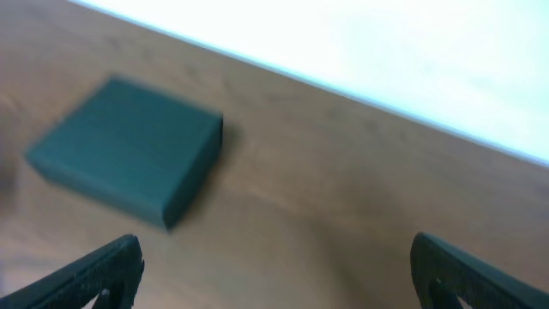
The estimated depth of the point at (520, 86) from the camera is 56 cm.
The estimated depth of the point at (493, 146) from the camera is 66 cm.
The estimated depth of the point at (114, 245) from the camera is 8 cm.
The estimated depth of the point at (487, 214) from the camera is 53 cm.
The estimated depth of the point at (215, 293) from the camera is 37 cm.
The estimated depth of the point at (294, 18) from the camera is 61 cm.
